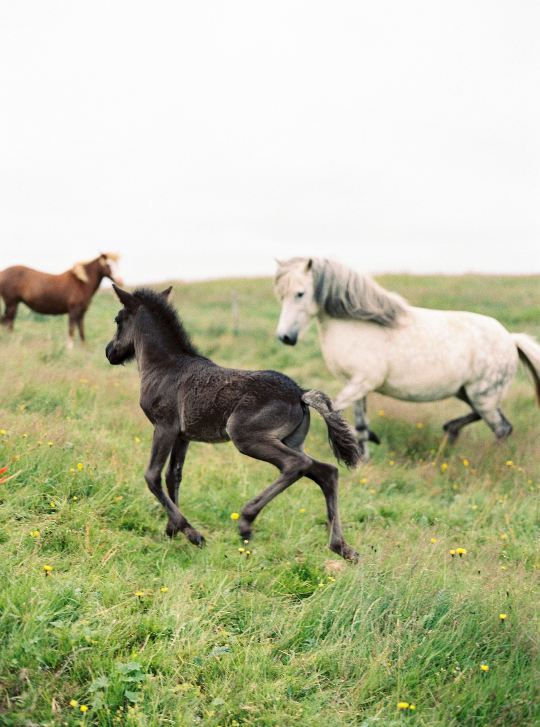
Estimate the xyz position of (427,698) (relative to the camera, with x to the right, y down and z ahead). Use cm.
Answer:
(80, 170, 268)

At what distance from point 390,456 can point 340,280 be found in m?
2.47

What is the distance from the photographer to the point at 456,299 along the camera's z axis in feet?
73.4

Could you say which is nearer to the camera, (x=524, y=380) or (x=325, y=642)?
(x=325, y=642)

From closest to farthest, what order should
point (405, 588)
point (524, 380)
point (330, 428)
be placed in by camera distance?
point (405, 588), point (330, 428), point (524, 380)

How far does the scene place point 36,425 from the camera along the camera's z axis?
506 centimetres

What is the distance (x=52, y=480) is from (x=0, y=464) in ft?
1.54

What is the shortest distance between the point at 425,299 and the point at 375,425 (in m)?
15.5

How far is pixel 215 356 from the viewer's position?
1327cm

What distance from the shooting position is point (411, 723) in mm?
2588

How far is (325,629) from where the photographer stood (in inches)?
125

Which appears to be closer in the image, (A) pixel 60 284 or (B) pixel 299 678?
(B) pixel 299 678

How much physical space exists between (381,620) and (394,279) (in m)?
27.6

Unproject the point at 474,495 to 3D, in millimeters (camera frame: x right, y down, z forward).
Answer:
(2255, 1449, 5812)

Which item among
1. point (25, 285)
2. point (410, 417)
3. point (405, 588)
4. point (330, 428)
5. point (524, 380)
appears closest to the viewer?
point (405, 588)

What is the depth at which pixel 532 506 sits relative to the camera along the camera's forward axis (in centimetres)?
554

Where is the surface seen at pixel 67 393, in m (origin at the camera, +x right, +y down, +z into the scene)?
(-2.58, 0.39, 6.72)

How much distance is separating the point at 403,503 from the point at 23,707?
3868 mm

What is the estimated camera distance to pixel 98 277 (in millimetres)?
10836

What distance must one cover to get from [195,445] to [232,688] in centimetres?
425

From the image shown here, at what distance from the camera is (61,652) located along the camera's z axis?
274 cm

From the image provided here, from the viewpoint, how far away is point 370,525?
15.7 feet

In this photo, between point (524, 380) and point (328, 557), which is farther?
point (524, 380)
